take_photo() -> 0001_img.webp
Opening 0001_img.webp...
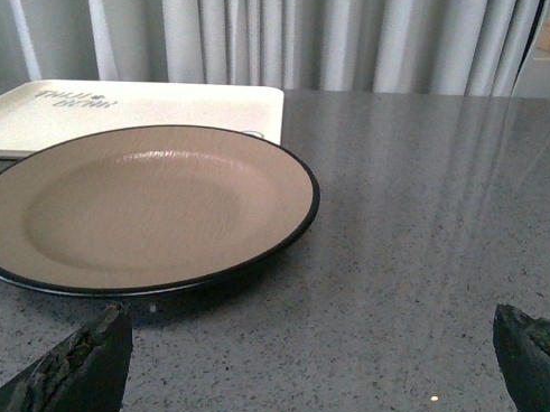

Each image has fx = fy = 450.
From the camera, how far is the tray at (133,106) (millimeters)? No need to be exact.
637mm

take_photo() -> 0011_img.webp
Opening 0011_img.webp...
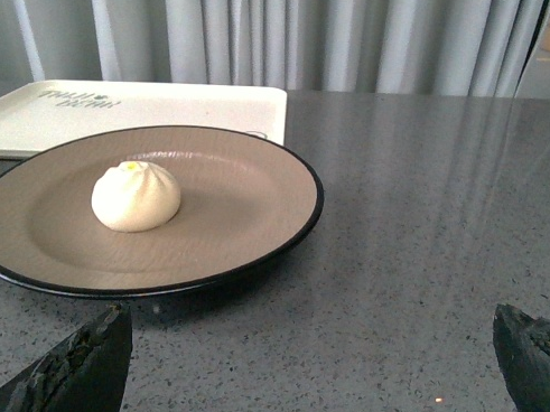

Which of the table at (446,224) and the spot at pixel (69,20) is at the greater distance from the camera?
the spot at pixel (69,20)

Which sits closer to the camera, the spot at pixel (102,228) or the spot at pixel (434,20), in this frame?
the spot at pixel (102,228)

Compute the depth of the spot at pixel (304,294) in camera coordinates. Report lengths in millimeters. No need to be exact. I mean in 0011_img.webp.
285mm

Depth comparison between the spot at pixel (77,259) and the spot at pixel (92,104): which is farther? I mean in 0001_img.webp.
the spot at pixel (92,104)

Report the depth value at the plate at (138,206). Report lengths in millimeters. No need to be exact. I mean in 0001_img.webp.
338mm

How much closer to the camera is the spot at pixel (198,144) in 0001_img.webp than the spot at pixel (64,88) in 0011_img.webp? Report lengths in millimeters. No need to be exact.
313mm

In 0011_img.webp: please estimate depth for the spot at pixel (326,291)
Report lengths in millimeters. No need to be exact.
289mm

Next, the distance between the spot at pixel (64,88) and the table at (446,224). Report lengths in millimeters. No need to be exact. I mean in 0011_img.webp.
611mm

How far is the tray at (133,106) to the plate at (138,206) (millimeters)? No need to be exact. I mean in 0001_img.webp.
346mm

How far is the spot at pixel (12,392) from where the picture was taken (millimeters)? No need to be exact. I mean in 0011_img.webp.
69mm

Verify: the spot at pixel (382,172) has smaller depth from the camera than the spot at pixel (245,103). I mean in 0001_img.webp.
yes

